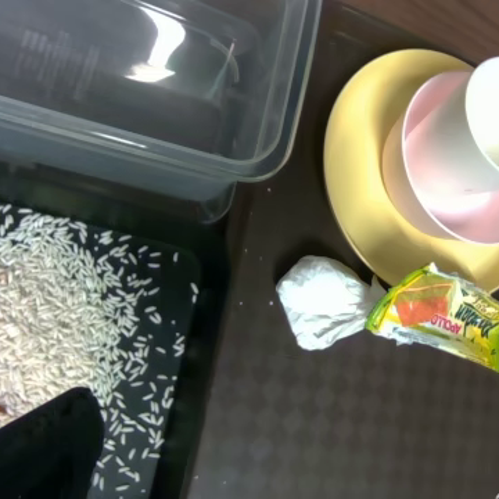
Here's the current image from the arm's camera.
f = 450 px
Zoomed in at the bottom of this image and scrolling up, which of the snack wrapper near (434, 311) or the white cup near (487, 144) comes into view first?
the snack wrapper
Turn the image a quarter turn anticlockwise: which of the snack wrapper near (434, 311) or the white cup near (487, 144) is then nearer the left-hand edge?
the white cup
If this photo were rotated 90 degrees counterclockwise, would the white cup near (487, 144) end up nearer the top or bottom?
top
